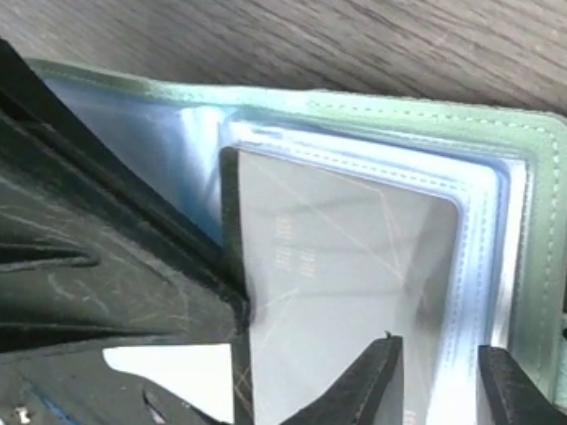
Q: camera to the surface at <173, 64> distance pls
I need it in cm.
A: around 21.8 centimetres
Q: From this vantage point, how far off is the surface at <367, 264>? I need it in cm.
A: around 15.8 centimetres
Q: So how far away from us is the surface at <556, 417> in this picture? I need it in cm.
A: around 9.2 centimetres
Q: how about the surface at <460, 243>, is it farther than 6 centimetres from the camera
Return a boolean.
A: true
